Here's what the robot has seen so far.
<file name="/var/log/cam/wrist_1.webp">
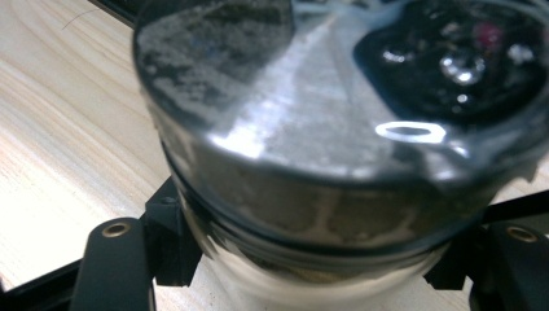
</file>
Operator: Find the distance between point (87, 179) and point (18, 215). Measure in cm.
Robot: Approximately 4.4 cm.
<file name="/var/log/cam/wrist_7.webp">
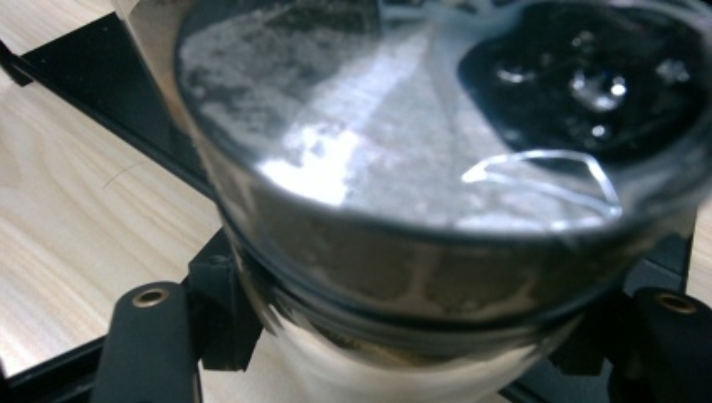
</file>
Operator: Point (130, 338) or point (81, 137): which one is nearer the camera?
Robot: Point (130, 338).
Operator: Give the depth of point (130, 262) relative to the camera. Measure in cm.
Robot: Approximately 18.3 cm.
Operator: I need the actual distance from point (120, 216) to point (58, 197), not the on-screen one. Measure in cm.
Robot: Approximately 4.3 cm.
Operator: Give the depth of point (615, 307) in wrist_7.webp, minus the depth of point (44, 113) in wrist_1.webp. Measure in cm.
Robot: -13.2 cm.
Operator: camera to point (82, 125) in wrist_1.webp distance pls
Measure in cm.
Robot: Approximately 19.8 cm.
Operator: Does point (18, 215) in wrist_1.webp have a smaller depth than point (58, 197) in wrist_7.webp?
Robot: Yes.
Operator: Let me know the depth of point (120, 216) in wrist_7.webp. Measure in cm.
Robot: Approximately 20.0 cm.
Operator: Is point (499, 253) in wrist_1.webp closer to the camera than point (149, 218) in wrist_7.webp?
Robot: Yes.
